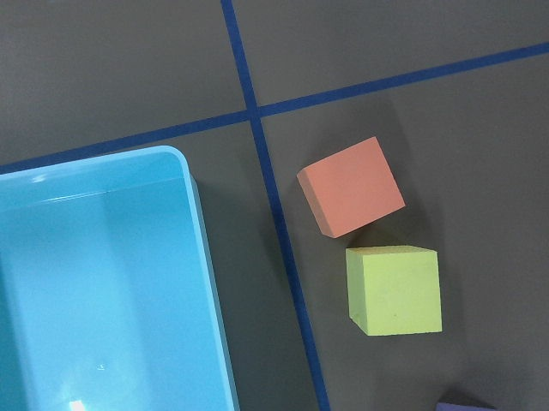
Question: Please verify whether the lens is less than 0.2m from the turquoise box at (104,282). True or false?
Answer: False.

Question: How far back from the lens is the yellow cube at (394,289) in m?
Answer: ~0.313m.

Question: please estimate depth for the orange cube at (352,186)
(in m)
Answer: ~0.315m.

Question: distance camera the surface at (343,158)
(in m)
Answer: ~0.316m.

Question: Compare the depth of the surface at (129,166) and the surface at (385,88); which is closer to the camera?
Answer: The surface at (129,166).

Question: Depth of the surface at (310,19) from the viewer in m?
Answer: ~0.371m.

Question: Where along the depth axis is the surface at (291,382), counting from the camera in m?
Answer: ~0.368m.

